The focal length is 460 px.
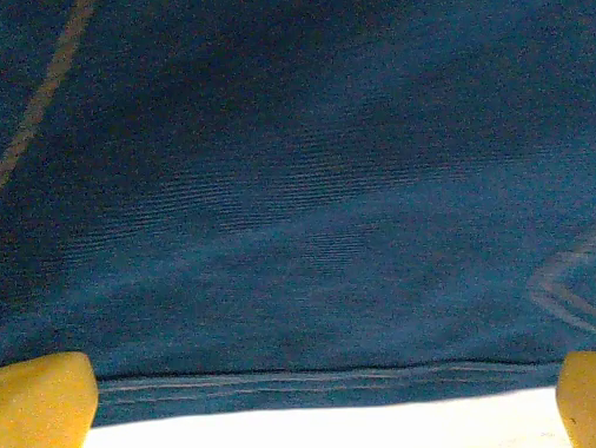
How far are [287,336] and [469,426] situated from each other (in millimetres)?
161

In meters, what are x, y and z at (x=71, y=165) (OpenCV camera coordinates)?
(-0.046, -0.012, 0.096)

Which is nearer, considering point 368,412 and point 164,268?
point 164,268

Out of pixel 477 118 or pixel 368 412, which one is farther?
pixel 368 412

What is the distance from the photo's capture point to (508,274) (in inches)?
6.81

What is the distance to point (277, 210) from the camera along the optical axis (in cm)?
11.5

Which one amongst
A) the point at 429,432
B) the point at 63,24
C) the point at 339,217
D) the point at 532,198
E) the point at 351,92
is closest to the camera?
the point at 63,24

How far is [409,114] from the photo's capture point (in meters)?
0.11

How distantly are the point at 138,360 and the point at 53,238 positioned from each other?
4.9 centimetres

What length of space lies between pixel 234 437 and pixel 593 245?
0.16 meters

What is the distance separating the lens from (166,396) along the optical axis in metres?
0.15

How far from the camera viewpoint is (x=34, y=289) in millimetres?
108

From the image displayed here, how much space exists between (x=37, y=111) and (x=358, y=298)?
10.4 centimetres

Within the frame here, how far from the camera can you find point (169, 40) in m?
0.09

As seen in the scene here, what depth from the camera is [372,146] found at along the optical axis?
0.12m

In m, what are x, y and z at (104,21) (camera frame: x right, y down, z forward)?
(-0.034, -0.036, 0.082)

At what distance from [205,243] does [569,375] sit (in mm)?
84

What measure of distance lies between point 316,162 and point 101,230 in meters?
0.05

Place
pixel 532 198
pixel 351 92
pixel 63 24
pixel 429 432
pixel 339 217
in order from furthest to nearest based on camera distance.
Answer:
pixel 429 432
pixel 532 198
pixel 339 217
pixel 351 92
pixel 63 24

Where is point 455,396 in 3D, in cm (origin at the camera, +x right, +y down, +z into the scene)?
(7.4, 8.1, 21.7)

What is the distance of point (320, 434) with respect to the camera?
0.20m

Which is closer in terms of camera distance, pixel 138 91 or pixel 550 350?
pixel 138 91

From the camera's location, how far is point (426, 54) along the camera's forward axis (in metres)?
0.10
